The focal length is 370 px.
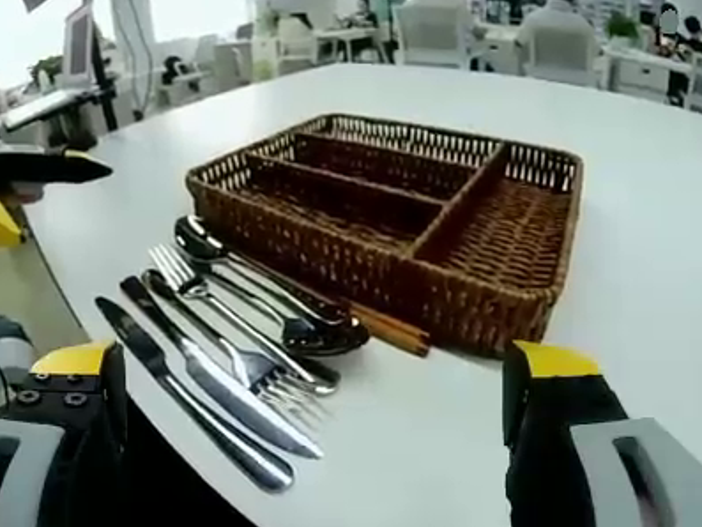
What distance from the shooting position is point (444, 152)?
0.436 m

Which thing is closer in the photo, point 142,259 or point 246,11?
point 142,259

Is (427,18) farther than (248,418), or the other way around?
(427,18)

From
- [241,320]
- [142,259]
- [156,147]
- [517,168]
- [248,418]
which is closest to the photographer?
[248,418]

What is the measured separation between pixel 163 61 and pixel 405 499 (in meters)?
4.656

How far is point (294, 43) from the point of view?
3.188m

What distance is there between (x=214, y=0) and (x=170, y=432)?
16.602ft

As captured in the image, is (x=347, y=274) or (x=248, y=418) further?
(x=347, y=274)

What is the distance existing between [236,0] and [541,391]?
5.301 meters

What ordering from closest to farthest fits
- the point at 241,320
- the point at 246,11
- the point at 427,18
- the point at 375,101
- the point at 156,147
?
the point at 241,320 < the point at 156,147 < the point at 375,101 < the point at 427,18 < the point at 246,11

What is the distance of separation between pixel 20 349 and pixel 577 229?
2.116ft

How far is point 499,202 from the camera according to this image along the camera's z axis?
14.50 inches

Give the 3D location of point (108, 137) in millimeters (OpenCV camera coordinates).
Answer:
(-570, -281, 714)

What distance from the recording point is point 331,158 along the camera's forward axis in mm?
437

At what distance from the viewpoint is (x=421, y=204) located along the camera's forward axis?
0.304 meters

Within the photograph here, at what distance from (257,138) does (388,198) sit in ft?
1.206

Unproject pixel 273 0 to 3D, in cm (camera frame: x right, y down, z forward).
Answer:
(-102.0, -364.6, 422.6)

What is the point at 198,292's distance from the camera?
11.26 inches

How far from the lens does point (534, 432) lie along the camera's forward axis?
0.253 feet

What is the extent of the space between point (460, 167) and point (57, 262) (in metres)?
0.436

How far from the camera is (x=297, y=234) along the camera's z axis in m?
0.281

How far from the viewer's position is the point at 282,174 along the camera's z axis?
38.5 centimetres

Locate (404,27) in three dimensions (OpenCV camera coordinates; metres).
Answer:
(0.355, -1.368, 1.886)
